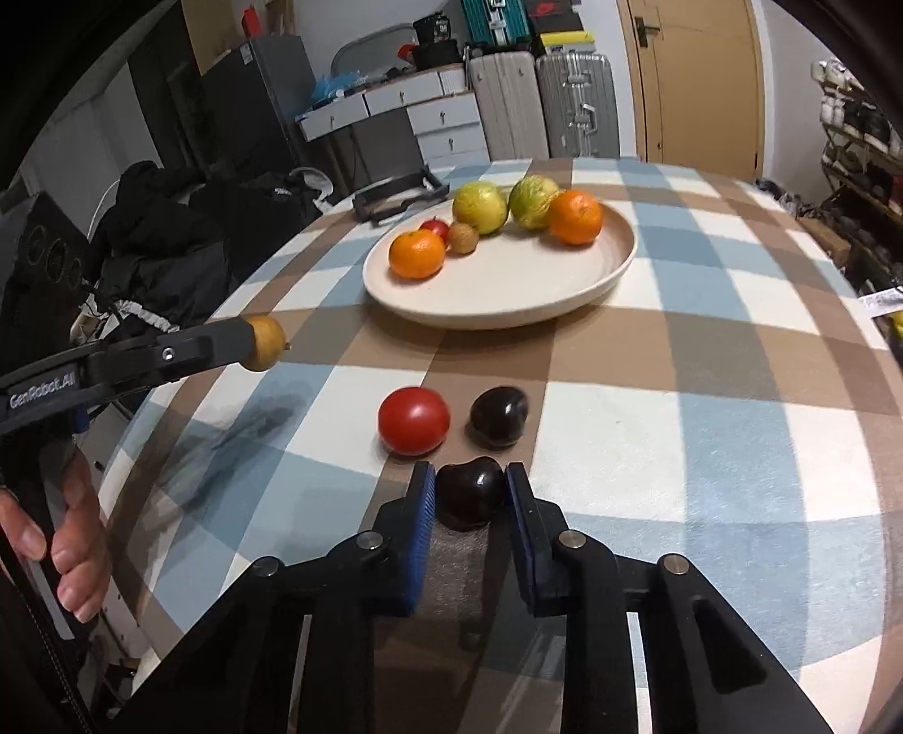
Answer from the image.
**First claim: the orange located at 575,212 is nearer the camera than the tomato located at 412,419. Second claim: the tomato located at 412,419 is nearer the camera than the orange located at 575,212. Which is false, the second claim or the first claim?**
the first claim

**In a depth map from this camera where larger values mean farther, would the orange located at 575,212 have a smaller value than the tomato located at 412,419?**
no

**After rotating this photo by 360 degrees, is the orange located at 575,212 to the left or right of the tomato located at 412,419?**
right

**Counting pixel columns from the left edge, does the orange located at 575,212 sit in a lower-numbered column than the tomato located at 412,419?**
no

